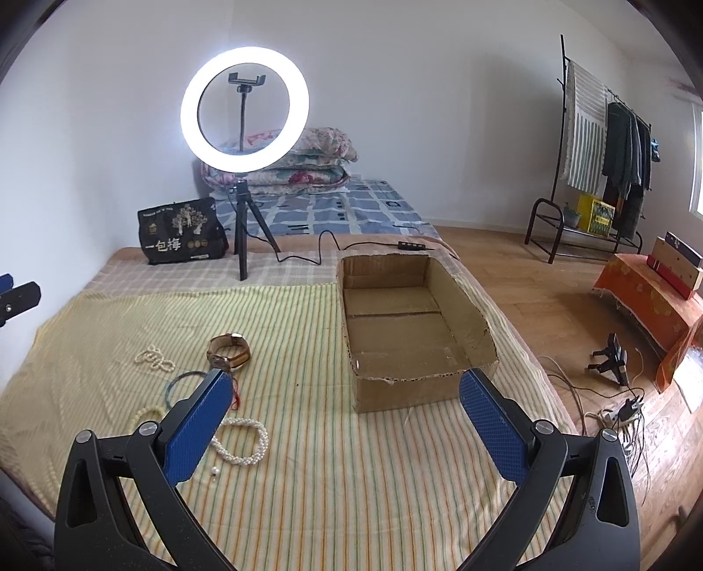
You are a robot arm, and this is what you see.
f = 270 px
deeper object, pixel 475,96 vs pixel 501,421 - Pixel 475,96.
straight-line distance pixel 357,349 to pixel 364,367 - 3.3 centimeters.
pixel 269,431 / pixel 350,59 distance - 184.0 centimeters.
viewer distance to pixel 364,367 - 32.3 centimeters.
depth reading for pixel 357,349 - 35.0 centimeters.
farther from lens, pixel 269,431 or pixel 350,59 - Pixel 350,59.
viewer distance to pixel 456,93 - 130.5 centimeters.
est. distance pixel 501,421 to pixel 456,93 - 193.9 centimeters.
